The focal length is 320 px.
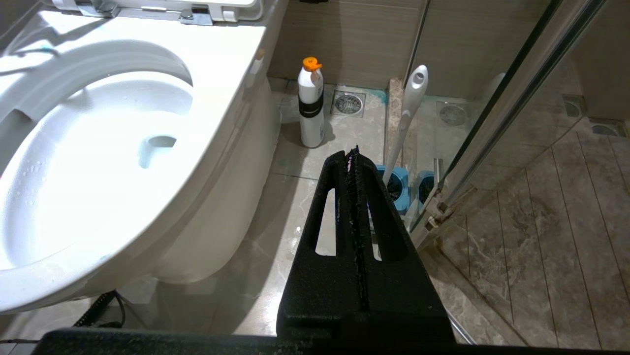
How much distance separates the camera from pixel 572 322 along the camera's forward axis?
2.053ft

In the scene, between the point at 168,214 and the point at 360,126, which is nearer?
the point at 168,214

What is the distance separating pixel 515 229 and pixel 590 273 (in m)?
0.165

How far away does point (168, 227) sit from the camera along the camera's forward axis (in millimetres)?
385

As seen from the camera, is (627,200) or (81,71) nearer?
(81,71)

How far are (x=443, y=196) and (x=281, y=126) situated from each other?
604 millimetres

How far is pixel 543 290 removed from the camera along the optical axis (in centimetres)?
67.2

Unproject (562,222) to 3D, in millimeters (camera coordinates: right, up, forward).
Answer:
(589, -114, 743)

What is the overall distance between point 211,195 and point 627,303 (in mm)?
858

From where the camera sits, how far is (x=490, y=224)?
753 mm

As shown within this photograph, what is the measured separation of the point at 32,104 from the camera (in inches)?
19.41

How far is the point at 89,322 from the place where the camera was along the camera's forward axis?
26.40 inches

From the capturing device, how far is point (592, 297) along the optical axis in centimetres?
64.9

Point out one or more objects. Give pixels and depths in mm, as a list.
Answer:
- orange cap [311,64]: 666 mm
- bowl [211,59]: 488 mm

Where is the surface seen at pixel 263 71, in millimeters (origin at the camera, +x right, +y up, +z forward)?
(-85, 171, 521)

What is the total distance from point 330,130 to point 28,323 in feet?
2.792

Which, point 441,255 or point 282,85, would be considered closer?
point 441,255

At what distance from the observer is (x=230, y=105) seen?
0.445 metres
